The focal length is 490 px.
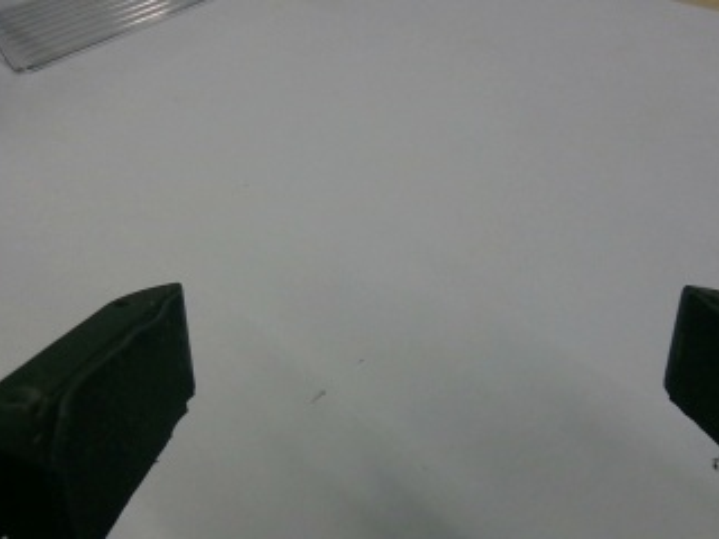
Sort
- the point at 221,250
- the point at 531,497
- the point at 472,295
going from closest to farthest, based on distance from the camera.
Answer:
the point at 531,497
the point at 472,295
the point at 221,250

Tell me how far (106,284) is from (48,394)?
157mm

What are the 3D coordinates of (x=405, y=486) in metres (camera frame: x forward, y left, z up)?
(0.148, -0.014, -0.066)

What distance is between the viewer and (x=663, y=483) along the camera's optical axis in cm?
14.3

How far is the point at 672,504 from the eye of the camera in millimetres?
140

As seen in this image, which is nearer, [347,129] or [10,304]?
[10,304]

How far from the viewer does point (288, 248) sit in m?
0.21

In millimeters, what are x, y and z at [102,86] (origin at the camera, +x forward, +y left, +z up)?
(295, 152, 108)

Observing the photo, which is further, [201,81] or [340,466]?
[201,81]

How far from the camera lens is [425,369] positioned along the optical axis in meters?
0.17

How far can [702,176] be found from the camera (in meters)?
0.23

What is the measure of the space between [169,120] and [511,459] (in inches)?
9.42

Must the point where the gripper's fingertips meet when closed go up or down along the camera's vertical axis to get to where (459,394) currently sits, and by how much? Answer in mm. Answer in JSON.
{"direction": "down", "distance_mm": 36}

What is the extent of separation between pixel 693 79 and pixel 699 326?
26.9 cm

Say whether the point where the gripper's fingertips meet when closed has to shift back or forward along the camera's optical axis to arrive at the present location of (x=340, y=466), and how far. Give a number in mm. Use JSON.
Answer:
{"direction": "forward", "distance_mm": 41}

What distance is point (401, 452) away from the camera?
0.15 m

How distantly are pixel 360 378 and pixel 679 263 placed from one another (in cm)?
13.9

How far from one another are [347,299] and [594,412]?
96mm

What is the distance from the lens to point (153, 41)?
0.33m

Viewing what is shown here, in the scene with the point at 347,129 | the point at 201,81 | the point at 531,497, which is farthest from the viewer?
the point at 201,81

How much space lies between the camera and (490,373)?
16.9cm

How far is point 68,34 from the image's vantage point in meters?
0.34

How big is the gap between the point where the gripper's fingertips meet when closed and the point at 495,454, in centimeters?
7.2

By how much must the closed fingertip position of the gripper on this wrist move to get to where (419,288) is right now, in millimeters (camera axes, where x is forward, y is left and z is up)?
(81, -9, -1)

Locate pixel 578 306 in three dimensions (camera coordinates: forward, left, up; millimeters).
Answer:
(184, -85, -14)

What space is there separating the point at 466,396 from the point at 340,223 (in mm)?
94

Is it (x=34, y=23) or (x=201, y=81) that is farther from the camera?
(x=34, y=23)
